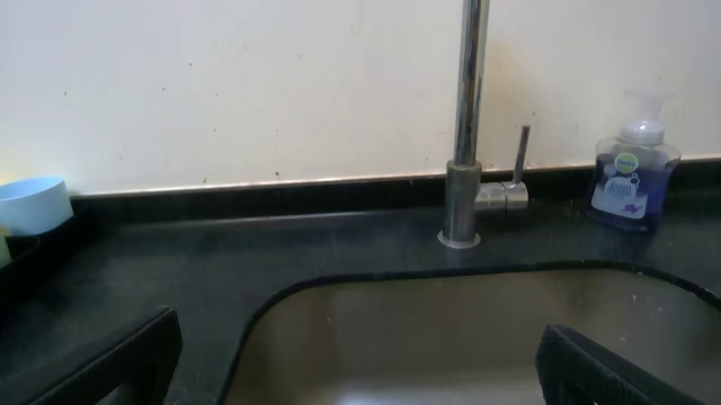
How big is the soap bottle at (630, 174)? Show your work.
True size ≈ 12.5 cm
Edge pixels: (613, 226), (649, 120)
Apparent size = √((649 - 613)² + (226 - 120)²) = 112 px
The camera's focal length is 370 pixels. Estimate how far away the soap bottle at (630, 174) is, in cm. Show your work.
Depth = focal length × true size / apparent size = 370 × 12.5 / 112 = 41.3 cm
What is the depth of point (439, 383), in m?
0.421
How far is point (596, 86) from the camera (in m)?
0.470
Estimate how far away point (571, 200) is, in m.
0.506
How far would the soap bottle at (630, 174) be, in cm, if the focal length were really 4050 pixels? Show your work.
Depth = focal length × true size / apparent size = 4050 × 12.5 / 112 = 452.0 cm
